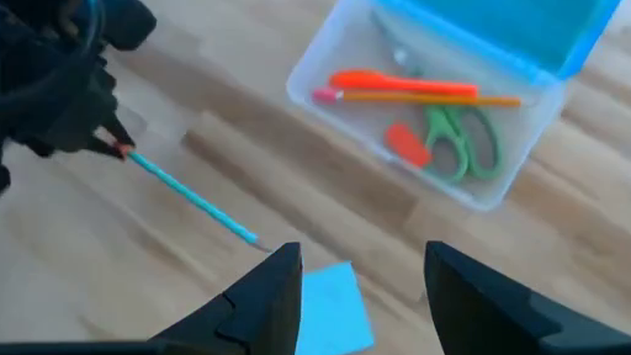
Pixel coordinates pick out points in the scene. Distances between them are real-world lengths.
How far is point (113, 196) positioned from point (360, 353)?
0.946 ft

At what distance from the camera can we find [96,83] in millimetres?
251

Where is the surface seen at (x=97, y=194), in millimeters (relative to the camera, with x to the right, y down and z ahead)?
(-223, 17, 417)

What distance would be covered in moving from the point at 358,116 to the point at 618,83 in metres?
0.244

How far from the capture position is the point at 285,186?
38.8cm

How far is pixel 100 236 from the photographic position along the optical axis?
407mm

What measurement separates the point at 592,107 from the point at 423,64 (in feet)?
0.527

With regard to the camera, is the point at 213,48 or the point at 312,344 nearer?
the point at 312,344

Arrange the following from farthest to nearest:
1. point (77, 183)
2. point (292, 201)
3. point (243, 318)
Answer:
point (77, 183)
point (292, 201)
point (243, 318)

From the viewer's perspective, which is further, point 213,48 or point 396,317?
point 213,48

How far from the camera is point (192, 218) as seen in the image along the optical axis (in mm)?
396

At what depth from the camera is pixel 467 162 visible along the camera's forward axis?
1.171 feet

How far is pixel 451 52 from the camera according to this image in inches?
15.03

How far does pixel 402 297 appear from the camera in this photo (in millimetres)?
354

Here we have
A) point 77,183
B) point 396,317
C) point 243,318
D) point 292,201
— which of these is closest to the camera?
point 243,318

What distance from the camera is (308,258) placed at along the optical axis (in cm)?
37.2

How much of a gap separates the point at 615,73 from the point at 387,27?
21.8 centimetres

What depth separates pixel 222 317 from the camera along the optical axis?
6.5 cm

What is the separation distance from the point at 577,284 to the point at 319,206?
239 mm

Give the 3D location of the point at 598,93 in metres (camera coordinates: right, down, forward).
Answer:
(0.264, -0.079, 0.363)

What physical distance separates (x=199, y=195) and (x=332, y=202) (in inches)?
5.22

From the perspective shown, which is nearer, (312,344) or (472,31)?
(312,344)

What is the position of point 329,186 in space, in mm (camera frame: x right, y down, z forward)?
(14, 9, 382)
